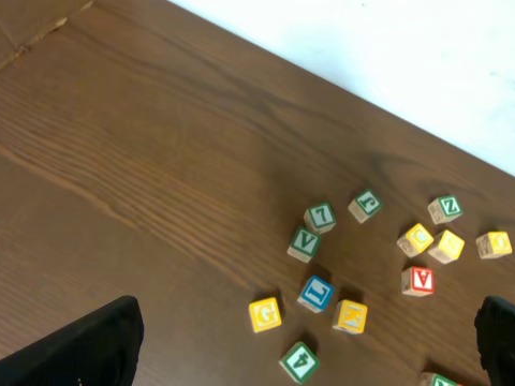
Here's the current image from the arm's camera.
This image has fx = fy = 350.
**Question:** Cropping away the lower part of the picture bit by bit, which of the yellow cube at column 264, row 310 or the yellow block at column 452, row 242 is the last to remain?
**Answer:** the yellow block

**Question:** If I drag the yellow block at column 452, row 242 straight toward the yellow cube at column 264, row 310, which way does it move in the image, right or left?
**Answer:** left

**Question:** If the image were rotated by 180 degrees, would the yellow block at column 452, row 242 lie to the right or left of the yellow cube at column 264, row 310?
**Answer:** left

